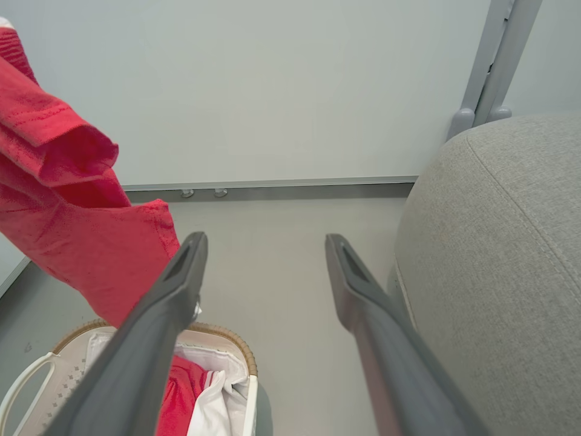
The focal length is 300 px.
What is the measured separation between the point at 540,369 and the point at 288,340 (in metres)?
0.374

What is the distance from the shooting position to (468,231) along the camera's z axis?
0.306 metres

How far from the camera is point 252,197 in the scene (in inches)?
32.54

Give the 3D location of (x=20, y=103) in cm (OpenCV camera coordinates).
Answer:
(-14.6, -6.2, 14.2)

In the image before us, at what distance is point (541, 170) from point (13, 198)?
427 mm

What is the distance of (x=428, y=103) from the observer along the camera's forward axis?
24.05 inches

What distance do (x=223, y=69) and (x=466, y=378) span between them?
597 millimetres

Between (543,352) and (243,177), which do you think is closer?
(543,352)

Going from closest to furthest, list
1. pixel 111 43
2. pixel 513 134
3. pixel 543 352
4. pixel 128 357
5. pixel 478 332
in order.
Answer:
pixel 128 357, pixel 543 352, pixel 478 332, pixel 513 134, pixel 111 43

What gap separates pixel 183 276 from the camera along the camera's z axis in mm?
85

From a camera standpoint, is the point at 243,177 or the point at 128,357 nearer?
the point at 128,357

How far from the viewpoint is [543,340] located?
21.7cm

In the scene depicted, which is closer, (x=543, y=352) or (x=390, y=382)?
(x=390, y=382)

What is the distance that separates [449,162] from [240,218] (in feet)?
1.683

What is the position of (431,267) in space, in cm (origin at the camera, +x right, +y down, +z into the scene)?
(16.0, 5.7, 36.0)

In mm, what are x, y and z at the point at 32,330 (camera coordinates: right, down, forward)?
(-535, 236, 549)

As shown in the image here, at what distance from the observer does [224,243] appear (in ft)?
2.311

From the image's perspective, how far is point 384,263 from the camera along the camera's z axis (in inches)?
25.17

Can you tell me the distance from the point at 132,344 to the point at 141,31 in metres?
0.642

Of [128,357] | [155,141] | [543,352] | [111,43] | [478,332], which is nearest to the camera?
[128,357]

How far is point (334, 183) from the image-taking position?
0.748m

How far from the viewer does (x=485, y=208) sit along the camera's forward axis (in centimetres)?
29.9

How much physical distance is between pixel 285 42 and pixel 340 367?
569 mm
